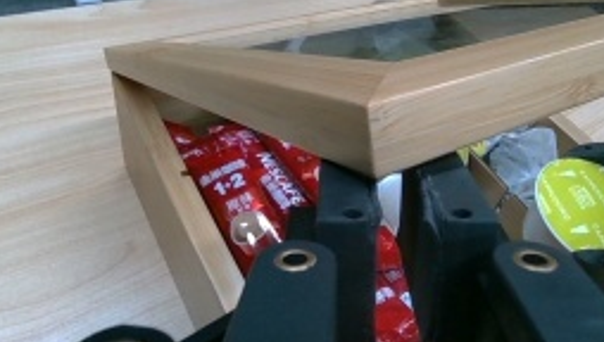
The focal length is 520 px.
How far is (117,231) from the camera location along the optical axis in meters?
0.291

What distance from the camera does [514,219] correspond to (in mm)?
250

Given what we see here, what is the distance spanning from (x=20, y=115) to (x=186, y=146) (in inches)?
6.09

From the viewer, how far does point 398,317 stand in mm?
195

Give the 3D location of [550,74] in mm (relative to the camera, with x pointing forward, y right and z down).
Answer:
(99, 50, -19)

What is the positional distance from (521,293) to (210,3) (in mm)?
434

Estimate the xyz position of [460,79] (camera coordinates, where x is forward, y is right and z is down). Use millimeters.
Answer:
(88, 28, -16)

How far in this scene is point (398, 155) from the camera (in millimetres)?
86

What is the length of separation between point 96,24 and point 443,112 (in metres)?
0.383

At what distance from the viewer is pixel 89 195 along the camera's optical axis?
0.303 metres

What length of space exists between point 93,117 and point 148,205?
0.097 metres

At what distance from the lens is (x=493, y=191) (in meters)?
0.257

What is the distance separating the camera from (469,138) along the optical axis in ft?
0.305

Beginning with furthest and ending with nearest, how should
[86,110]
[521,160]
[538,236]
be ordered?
[86,110] → [521,160] → [538,236]

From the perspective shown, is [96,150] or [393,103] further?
[96,150]

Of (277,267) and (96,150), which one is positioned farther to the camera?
(96,150)

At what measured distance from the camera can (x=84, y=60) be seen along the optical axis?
0.378 metres

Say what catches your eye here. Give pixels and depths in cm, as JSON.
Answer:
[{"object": "raised lid", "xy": [448, 98], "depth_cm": 8.7}]
